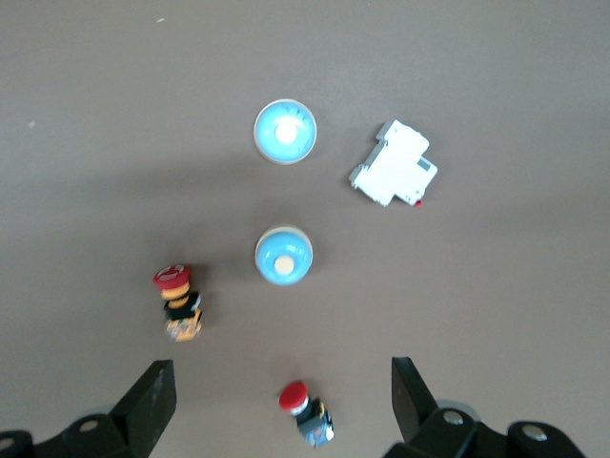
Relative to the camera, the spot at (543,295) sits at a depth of 45.0 cm.
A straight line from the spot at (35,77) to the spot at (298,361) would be 41.6 cm long.
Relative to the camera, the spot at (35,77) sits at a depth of 36.2 cm.
